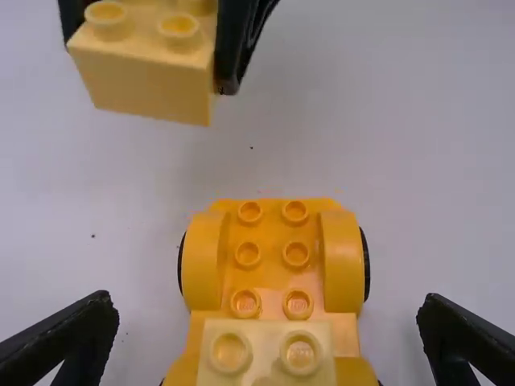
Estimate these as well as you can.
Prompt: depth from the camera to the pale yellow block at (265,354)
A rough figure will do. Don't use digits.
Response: Seven centimetres.

